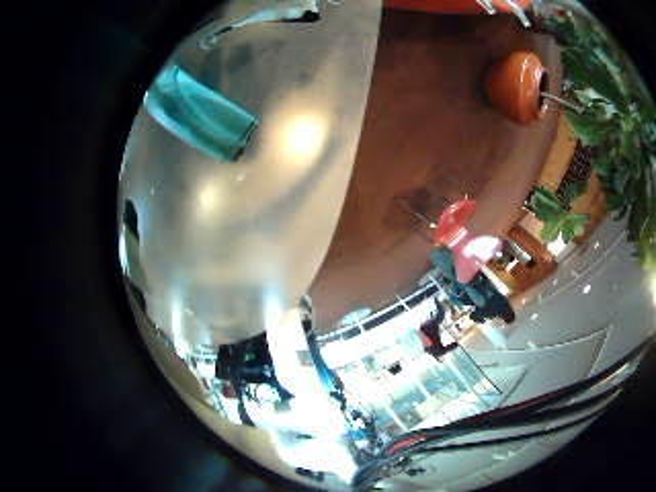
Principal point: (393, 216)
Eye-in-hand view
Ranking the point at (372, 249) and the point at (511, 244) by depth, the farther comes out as the point at (511, 244).
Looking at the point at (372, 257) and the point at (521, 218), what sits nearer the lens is the point at (372, 257).
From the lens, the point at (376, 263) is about 174 cm away.
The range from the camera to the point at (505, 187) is 260 cm.
